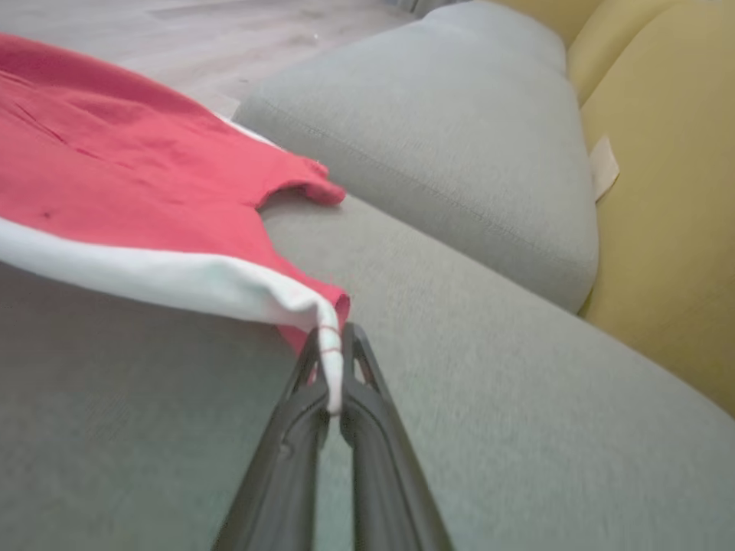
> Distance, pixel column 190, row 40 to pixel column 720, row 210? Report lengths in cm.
I'd say 162.4 cm.
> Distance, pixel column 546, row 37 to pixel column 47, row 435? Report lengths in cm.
I'd say 226.4 cm.
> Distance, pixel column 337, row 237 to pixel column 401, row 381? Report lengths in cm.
I'd say 12.3 cm.
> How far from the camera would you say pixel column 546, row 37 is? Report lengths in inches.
I'd say 72.8 in.
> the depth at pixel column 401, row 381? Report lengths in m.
0.213 m.
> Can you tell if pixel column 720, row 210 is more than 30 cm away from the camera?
Yes.
